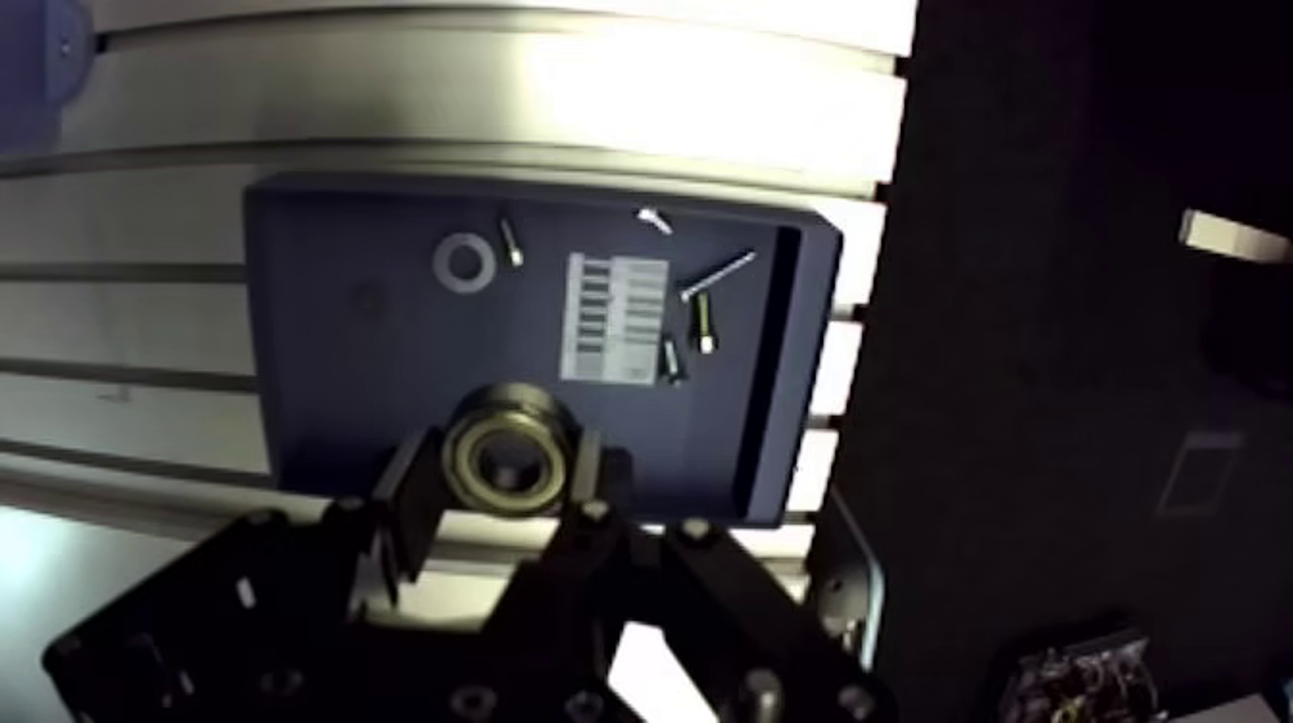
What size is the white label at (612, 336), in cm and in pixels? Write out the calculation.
Physical size ≈ 4.9 cm
Endpoints: (609, 381), (619, 256)
Size in pixels = √((619 - 609)² + (381 - 256)²) = 125 px
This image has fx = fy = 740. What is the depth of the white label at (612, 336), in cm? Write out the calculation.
Depth = focal length · physical size / size in pixels = 740 · 4.9 / 125 = 29.0 cm
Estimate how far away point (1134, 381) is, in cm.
140.1
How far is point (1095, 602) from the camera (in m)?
1.678
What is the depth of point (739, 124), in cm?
25.2
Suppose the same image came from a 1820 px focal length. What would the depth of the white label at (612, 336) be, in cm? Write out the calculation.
Depth = focal length · physical size / size in pixels = 1820 · 4.9 / 125 = 71.3 cm
